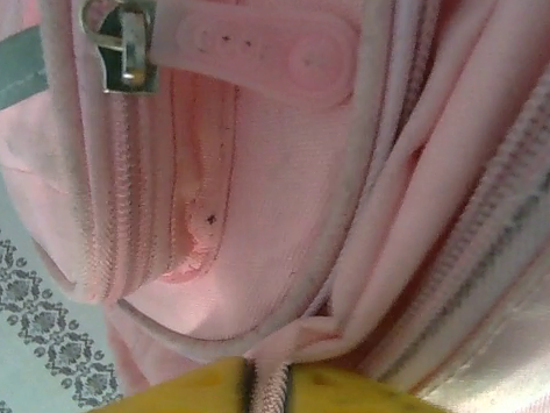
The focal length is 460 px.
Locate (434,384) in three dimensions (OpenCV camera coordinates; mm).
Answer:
(29, 32, 83)

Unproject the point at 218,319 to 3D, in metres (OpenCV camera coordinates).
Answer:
(-0.016, 0.031, 0.125)

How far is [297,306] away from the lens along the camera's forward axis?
99mm

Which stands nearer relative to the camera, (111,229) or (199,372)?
(199,372)

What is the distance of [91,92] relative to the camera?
9.2 cm

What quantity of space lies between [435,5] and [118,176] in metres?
0.07

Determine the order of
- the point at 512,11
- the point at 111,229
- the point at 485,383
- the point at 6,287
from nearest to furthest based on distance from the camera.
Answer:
the point at 512,11
the point at 485,383
the point at 111,229
the point at 6,287

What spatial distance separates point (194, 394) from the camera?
0.07 meters

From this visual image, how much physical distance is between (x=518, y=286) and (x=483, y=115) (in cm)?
2.7

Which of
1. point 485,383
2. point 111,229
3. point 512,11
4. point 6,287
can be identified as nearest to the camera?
point 512,11

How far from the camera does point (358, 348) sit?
87 mm

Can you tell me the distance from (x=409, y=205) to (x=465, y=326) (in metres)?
0.02

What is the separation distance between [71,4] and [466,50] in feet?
0.24

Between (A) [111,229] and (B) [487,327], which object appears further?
(A) [111,229]

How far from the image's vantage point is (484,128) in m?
0.07

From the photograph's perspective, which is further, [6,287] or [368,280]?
[6,287]

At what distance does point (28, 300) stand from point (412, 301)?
2.308 ft

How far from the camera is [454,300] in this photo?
0.08 m

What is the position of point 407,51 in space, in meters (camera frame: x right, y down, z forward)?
(0.022, -0.025, 0.075)

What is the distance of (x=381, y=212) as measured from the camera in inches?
3.21

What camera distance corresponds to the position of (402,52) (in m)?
0.07

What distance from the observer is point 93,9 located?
0.09 metres

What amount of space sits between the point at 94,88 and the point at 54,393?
68.0 centimetres
